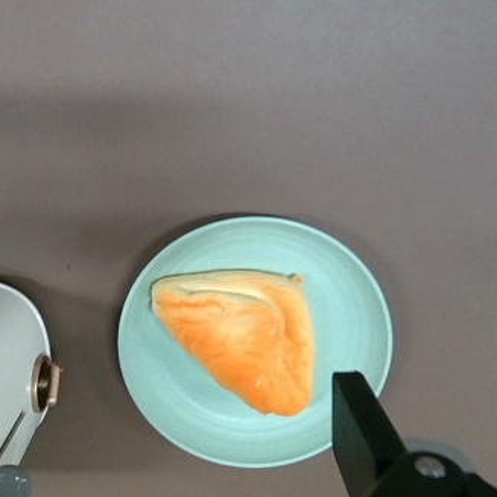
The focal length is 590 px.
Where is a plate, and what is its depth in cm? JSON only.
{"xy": [357, 312], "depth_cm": 43.5}
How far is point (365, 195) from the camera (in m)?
0.429
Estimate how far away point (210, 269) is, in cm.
43.8
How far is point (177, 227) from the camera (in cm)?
43.6
